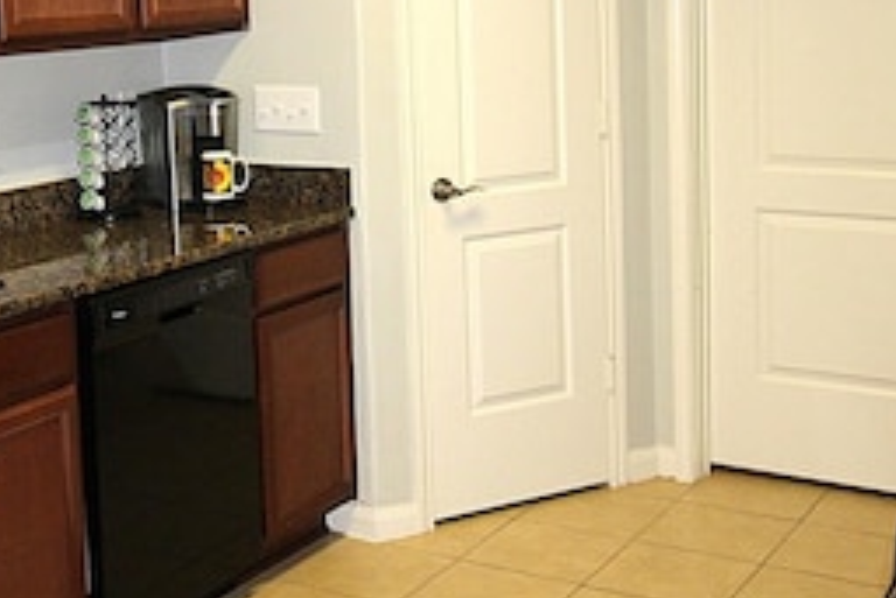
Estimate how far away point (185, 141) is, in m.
4.04
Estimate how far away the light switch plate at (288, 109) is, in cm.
410.5
